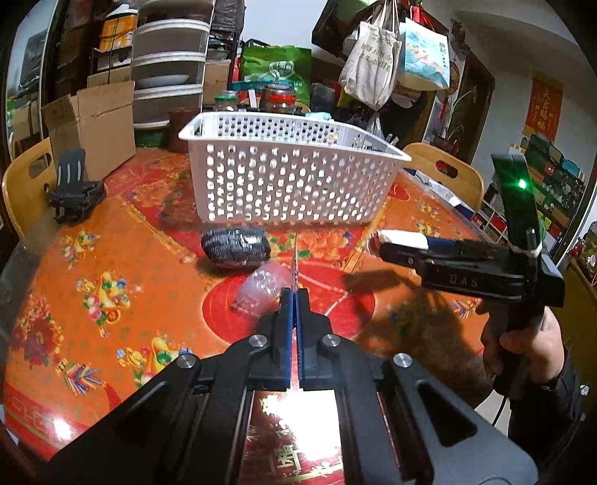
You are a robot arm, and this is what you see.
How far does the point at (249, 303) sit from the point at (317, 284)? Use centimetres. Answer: 8.4 centimetres
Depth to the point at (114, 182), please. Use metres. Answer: 0.354 metres
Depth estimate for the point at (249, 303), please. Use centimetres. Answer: 19.6 centimetres
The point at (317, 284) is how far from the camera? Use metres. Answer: 0.246 metres
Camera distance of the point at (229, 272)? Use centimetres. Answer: 24.0 centimetres
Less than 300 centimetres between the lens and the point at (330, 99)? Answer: yes
